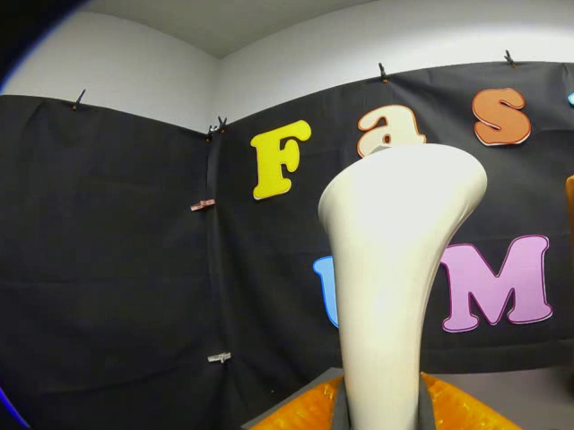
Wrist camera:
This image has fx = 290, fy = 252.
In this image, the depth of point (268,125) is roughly 1239 mm.
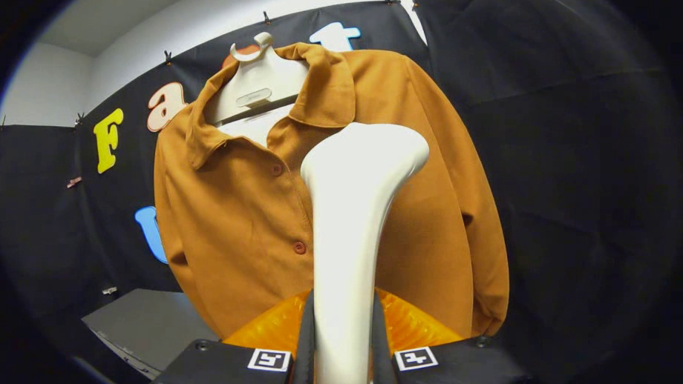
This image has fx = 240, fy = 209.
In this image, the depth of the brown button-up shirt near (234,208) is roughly 274 mm.
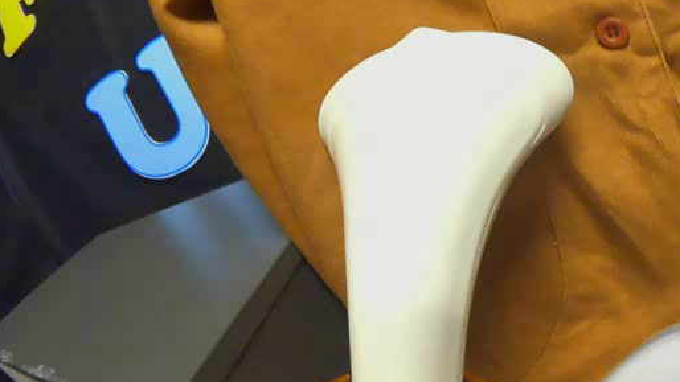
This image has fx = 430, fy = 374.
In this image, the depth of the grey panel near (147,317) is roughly 251 mm.
